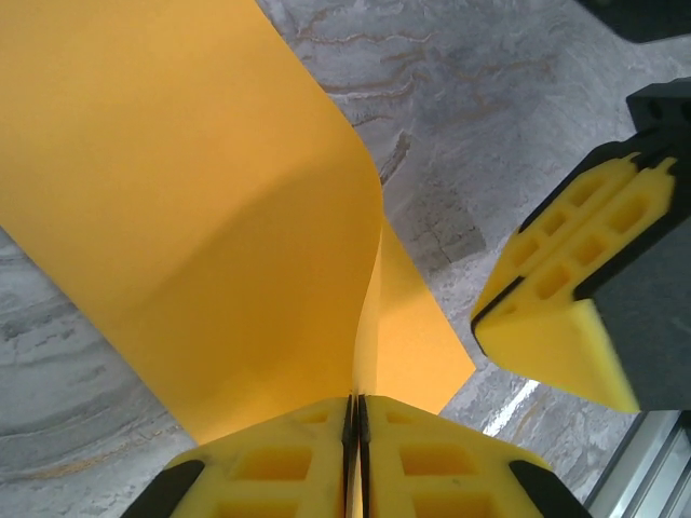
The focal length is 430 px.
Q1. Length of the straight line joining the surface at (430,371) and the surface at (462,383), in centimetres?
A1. ~1.8 cm

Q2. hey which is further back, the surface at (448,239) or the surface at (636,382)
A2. the surface at (448,239)

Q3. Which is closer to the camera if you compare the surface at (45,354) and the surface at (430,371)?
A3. the surface at (45,354)

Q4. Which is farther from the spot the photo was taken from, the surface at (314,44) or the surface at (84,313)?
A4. the surface at (314,44)

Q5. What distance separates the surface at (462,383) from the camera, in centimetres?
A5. ~17.3 cm

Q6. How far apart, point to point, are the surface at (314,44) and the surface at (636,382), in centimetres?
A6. ~13.7 cm

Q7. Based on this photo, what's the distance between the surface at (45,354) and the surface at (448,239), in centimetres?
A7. ~13.7 cm

